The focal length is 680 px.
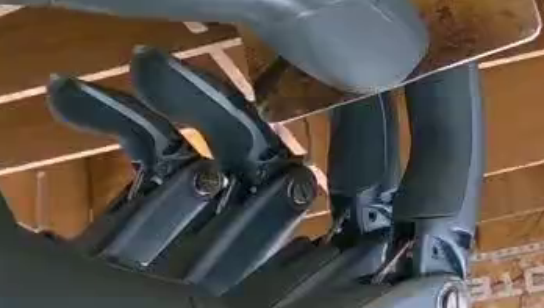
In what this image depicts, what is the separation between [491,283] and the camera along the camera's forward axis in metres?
0.234

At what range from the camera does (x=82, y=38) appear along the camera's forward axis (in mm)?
204

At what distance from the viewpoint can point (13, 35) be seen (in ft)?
0.705

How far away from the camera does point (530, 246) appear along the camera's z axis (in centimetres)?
23.3

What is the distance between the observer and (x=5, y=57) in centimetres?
21.3

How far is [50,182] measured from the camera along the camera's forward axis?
27.8cm
